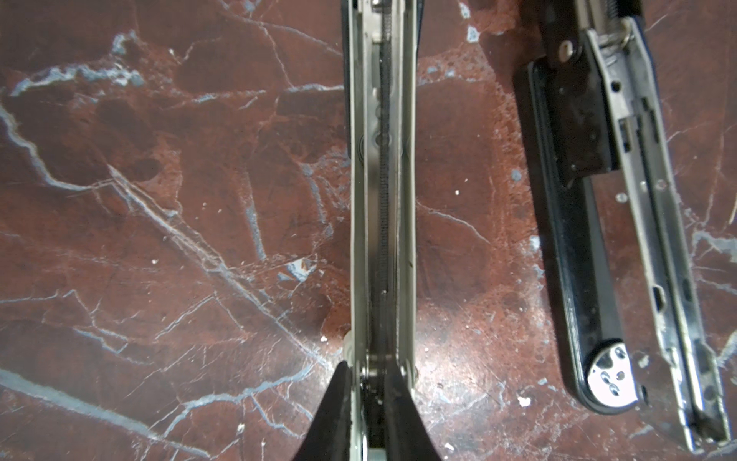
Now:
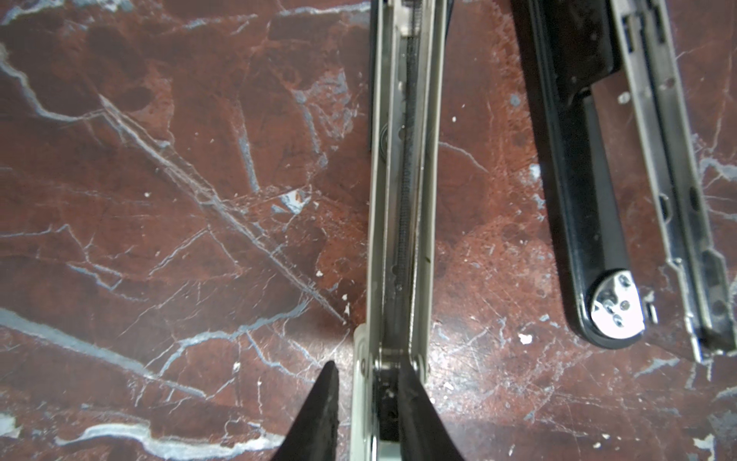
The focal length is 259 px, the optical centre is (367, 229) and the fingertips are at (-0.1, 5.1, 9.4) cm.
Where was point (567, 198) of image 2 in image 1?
[566, 272]
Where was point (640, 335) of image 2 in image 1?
[635, 404]
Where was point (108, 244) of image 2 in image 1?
[115, 309]
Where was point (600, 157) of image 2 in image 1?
[598, 236]
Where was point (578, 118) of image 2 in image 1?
[577, 200]
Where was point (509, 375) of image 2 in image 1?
[508, 436]
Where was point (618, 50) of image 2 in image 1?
[616, 152]
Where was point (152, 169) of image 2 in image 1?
[159, 238]
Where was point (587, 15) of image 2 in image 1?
[586, 115]
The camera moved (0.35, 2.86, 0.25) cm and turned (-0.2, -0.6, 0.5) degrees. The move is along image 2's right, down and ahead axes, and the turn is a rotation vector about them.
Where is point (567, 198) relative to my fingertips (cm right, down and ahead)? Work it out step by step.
Match in image 1: (566, 272)
Lens distortion: small
With the camera's turn undone = (566, 272) rotated by (0.2, 0.6, -0.5) degrees = (571, 270)
Parallax in y = 270 − 198 = 72 px
Pixels from centre = 270 − 229 = 41 px
Depth = (focal length × move down − pixels from centre × move ahead) ÷ parallax = (259 × 2.86 − 41 × 0.25) ÷ 72 = (740.74 − 10.25) ÷ 72 = 730.49 ÷ 72 = 10.1 cm
Right of the camera = (x − centre x) × depth ÷ focal length = (567 − 367) × 10.1 ÷ 259 = 7.8 cm
Down from the camera = (y − centre y) × depth ÷ focal length = (198 − 229) × 10.1 ÷ 259 = -1.2 cm
Offset = (right, down, depth) − fingertips = (7.8, -1.2, 10.1) − (-0.1, 5.1, 9.4) = (7.9, -6.3, 0.7) cm
If I closed now, would that point be between the fingertips? no
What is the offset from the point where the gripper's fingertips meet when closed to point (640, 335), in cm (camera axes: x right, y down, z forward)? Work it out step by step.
Match in image 1: (635, 404)
Lens distortion: small
With the camera's turn undone = (635, 404) rotated by (0.2, 0.6, -0.5) degrees = (642, 402)
Parallax in y = 402 − 335 = 67 px
Pixels from centre = 402 − 229 = 173 px
Depth = (focal length × move down − pixels from centre × move ahead) ÷ parallax = (259 × 2.86 − 173 × 0.25) ÷ 67 = (740.74 − 43.25) ÷ 67 = 697.49 ÷ 67 = 10.4 cm
Right of the camera ≈ 11.0 cm
Down from the camera ≈ 4.0 cm
Offset = (right, down, depth) − fingertips = (11.0, 4.0, 10.4) − (-0.1, 5.1, 9.4) = (11.1, -1.1, 1.0) cm
If I closed now, would that point be between the fingertips? no
